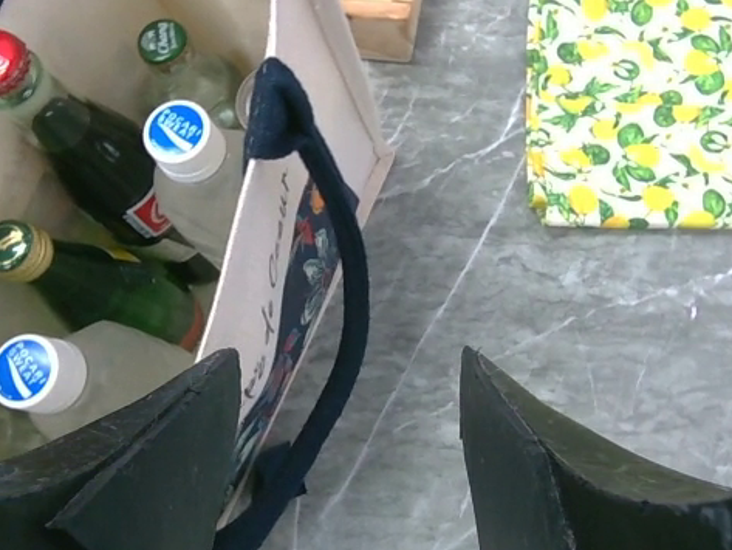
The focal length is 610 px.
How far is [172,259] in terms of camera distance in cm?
40.0

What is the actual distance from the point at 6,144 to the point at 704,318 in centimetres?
44.0

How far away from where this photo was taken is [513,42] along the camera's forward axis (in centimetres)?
49.6

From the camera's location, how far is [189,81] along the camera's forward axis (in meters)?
0.343

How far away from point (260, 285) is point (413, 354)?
0.207 m

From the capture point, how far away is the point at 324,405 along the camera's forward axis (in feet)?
1.041

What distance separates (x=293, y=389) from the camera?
0.434 meters

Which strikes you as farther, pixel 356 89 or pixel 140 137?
pixel 356 89

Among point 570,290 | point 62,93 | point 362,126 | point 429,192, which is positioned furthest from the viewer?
point 429,192

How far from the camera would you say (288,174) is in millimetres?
263

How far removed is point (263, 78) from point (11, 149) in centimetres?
15.9

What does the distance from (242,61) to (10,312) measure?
0.641ft

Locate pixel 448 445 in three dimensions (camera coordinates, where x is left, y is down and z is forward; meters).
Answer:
(-0.056, 0.117, 0.416)

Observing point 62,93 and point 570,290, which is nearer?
point 62,93

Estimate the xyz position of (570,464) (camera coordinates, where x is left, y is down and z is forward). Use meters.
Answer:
(-0.027, 0.025, 0.078)

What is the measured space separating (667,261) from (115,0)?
392 mm

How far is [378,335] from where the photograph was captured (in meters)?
0.441

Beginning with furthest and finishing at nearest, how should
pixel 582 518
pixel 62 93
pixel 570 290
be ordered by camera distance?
pixel 570 290 > pixel 62 93 > pixel 582 518

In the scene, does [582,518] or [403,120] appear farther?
[403,120]

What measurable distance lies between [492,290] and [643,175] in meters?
0.138

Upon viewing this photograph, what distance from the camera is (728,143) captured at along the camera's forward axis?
1.476 feet

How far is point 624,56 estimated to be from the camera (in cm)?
47.5

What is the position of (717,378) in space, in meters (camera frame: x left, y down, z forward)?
(-0.241, 0.071, 0.412)
